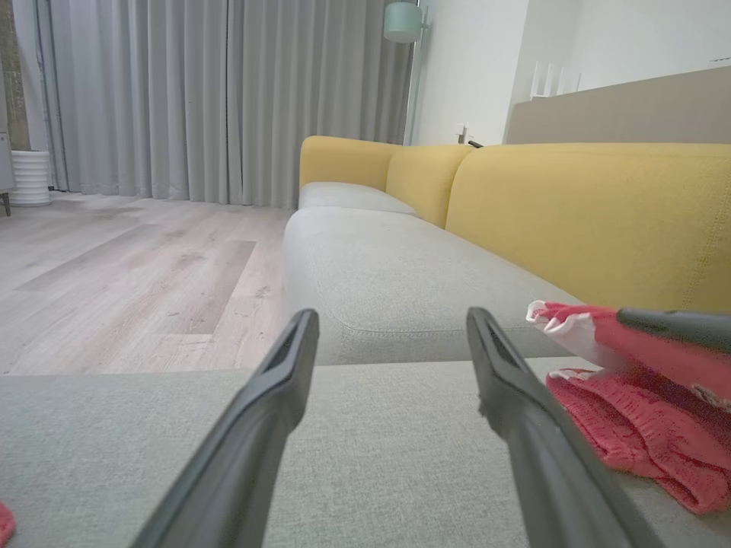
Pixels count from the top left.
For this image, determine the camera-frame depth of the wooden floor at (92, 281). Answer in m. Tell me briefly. Depth: 1.45 metres.
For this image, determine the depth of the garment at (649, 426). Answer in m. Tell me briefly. Depth: 0.22 metres.
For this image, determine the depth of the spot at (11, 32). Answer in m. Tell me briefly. Depth: 2.33 metres.
